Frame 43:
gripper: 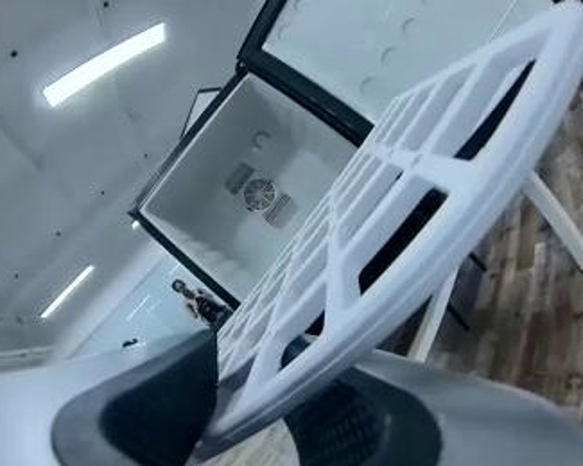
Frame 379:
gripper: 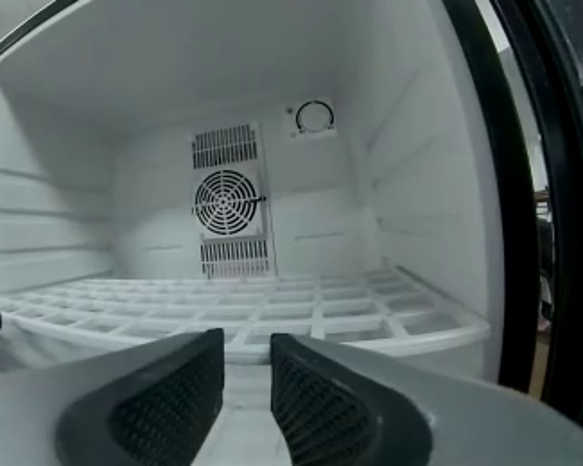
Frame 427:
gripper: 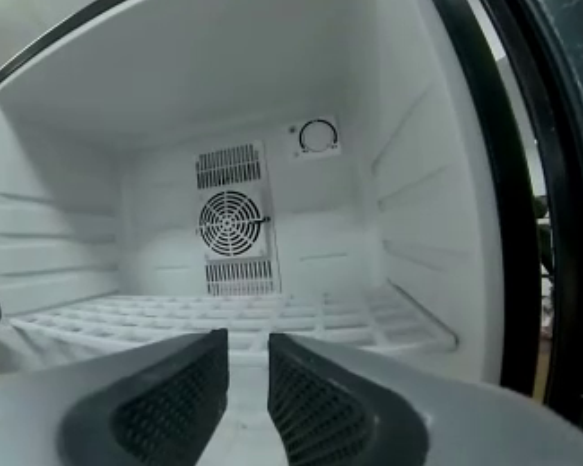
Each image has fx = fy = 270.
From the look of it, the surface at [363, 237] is 0.31 m from the camera.
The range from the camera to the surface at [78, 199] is 0.27 m.
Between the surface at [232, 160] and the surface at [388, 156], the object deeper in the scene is the surface at [232, 160].
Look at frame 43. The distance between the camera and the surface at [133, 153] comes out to 3.40 m.
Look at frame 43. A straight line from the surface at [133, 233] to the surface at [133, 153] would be 1.61 m long.
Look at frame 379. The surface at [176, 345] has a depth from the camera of 0.09 m.
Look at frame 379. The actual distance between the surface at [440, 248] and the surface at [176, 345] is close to 0.14 m.
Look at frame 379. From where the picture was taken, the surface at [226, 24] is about 0.18 m away.
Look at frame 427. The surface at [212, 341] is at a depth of 0.10 m.
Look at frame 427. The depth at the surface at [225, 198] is 0.33 m.
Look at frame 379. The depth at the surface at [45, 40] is 0.14 m.
